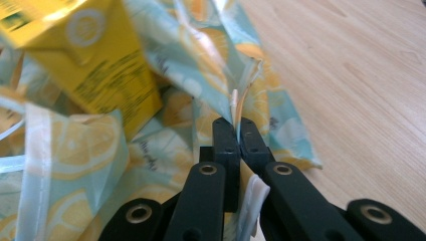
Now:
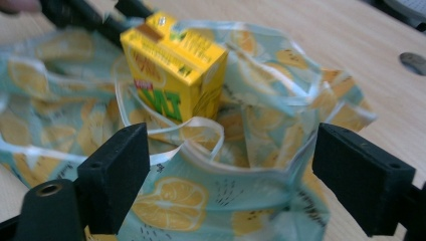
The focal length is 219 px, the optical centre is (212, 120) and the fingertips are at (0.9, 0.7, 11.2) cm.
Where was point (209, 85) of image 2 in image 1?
[100, 49]
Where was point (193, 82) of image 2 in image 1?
[31, 41]
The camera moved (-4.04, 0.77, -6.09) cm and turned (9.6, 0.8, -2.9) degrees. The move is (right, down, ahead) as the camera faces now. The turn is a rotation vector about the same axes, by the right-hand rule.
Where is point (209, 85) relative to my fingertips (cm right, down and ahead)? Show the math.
In image 1: (100, 49)
Lens distortion: small
With the camera's turn undone = (100, 49) rotated by (-9.6, -0.8, 2.9) degrees = (103, 82)
Parallax in x = 103 - 209 = -106 px
Pixels from centre = 103 - 212 = -109 px
Depth = (focal length * move right - pixels from centre * move ahead) / parallax = (219 * (-4.04) - (-109) * (-6.09)) / (-106) = (-884.76 - 663.81) / (-106) = -1548.57 / (-106) = 14.6 cm
Right of the camera = (x - centre x) * depth / focal length = (209 - 212) * 14.6 / 219 = -0.2 cm
Down from the camera = (y - centre y) * depth / focal length = (85 - 120) * 14.6 / 219 = -2.3 cm
From the fingertips = (right, down, depth) - fingertips = (-0.2, -2.3, 14.6) - (0.9, 0.7, 11.2) = (-1.1, -3.0, 3.4) cm
Between the fingers? no
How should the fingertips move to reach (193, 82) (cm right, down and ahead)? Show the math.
In image 1: (31, 41)
Lens distortion: small
With the camera's turn undone = (31, 41) rotated by (-9.6, -0.8, 2.9) degrees = (38, 71)
Parallax in x = 38 - 193 = -155 px
Pixels from centre = 38 - 212 = -174 px
Depth = (focal length * move right - pixels from centre * move ahead) / parallax = (219 * (-4.04) - (-174) * (-6.09)) / (-155) = (-884.76 - 1059.66) / (-155) = -1944.42 / (-155) = 12.5 cm
Right of the camera = (x - centre x) * depth / focal length = (193 - 212) * 12.5 / 219 = -1.1 cm
Down from the camera = (y - centre y) * depth / focal length = (82 - 120) * 12.5 / 219 = -2.2 cm
From the fingertips = (right, down, depth) - fingertips = (-1.1, -2.2, 12.5) - (0.9, 0.7, 11.2) = (-2.0, -2.9, 1.3) cm
Between the fingers? no
